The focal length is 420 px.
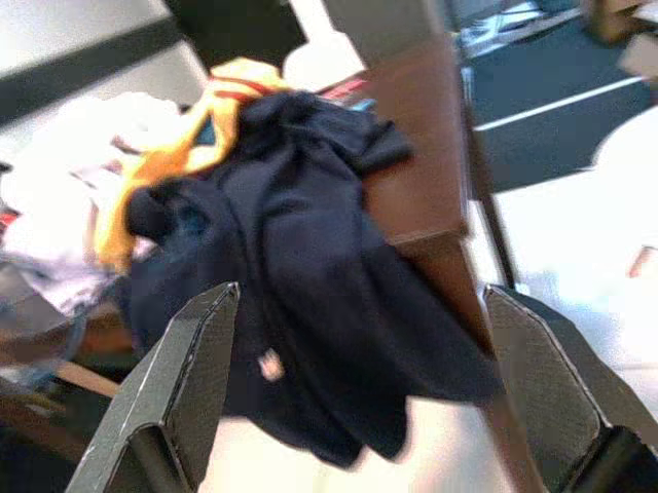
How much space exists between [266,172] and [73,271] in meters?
0.29

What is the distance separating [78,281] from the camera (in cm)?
49.4

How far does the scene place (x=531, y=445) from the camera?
0.285ft

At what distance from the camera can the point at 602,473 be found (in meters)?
0.07

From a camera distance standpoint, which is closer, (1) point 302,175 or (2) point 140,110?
(1) point 302,175

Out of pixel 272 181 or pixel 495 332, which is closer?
pixel 495 332

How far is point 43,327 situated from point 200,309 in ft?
1.72

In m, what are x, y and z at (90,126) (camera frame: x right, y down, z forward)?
(-0.301, -0.144, 0.526)

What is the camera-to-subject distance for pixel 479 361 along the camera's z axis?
314mm

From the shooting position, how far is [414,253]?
11.43 inches

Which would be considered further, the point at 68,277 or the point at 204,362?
the point at 68,277

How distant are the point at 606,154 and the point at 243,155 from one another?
714 mm

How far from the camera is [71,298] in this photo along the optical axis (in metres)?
0.49

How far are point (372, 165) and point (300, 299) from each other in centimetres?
16.3

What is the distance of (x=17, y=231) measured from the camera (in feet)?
1.56

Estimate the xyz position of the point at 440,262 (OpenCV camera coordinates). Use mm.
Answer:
(78, 15, 290)

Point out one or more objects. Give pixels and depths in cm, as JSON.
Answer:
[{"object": "navy garment", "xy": [309, 298], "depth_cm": 29.8}]

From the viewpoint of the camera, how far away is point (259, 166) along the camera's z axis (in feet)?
1.27
